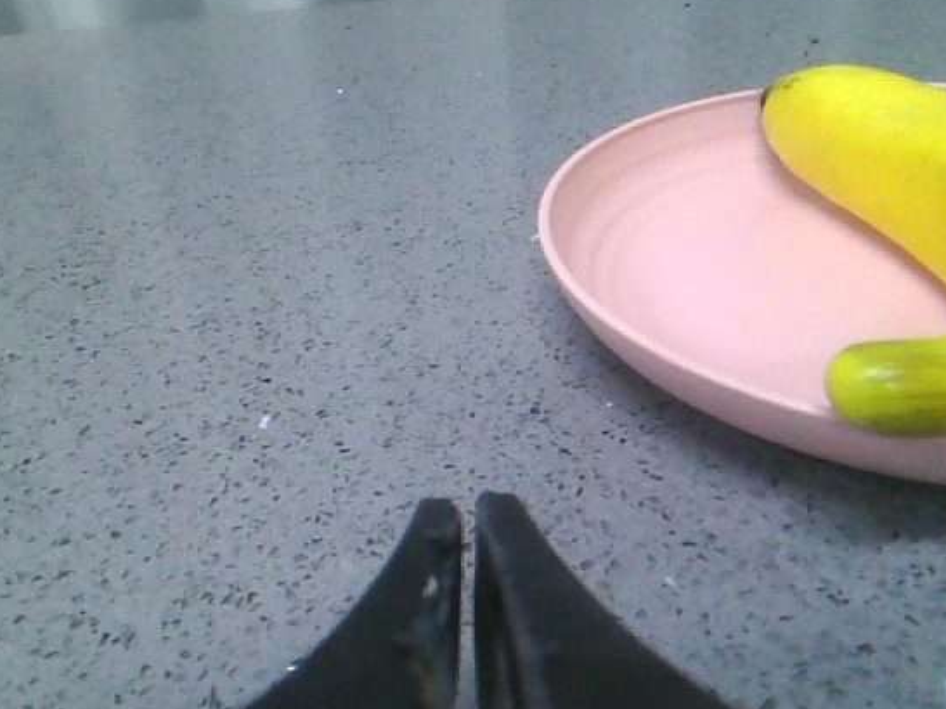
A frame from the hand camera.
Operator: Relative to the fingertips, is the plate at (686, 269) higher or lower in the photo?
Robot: higher
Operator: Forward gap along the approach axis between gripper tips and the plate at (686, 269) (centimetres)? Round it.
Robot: 16 cm
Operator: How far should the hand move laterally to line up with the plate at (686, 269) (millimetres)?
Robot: 72 mm to the right
